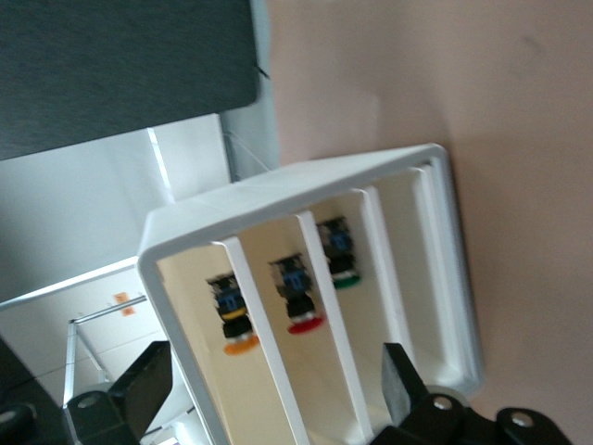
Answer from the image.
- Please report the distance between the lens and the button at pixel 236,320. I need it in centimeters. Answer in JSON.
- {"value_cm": 34.8}
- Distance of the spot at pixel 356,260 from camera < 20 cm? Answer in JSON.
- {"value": false}
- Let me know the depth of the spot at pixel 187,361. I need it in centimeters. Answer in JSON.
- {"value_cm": 27.4}
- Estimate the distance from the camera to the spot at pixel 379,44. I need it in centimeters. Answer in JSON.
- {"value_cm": 39.4}
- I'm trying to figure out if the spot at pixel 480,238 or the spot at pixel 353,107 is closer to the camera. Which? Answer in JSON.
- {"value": "spot at pixel 480,238"}
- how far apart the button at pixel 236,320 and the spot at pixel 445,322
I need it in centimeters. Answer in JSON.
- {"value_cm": 23.2}
